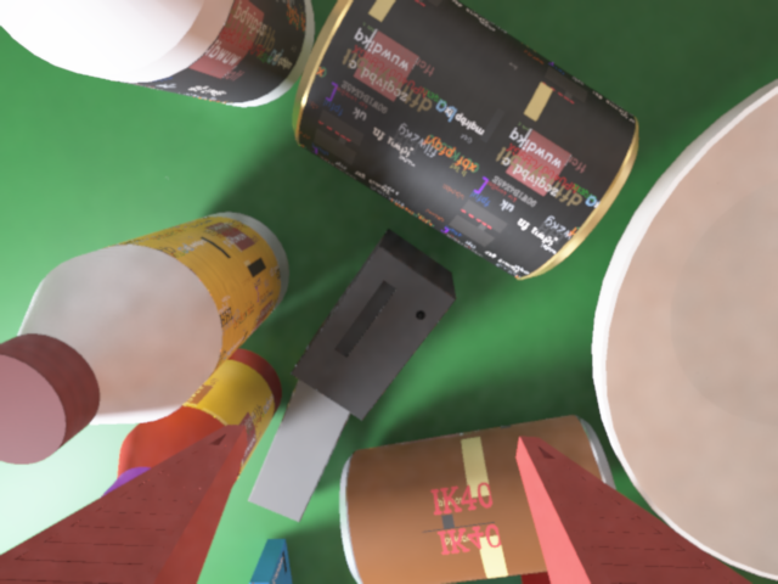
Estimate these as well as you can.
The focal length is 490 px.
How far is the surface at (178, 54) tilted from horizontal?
90°.
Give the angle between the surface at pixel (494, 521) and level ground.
24°.
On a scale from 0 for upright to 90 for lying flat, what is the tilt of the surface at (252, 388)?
0°.
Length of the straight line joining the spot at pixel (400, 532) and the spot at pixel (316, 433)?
6.6 centimeters.
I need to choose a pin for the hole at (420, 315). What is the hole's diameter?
0.4 centimeters.
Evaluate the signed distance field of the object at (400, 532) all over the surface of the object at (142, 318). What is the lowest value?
8.0 centimeters.
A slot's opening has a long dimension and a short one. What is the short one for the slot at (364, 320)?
0.7 centimeters.
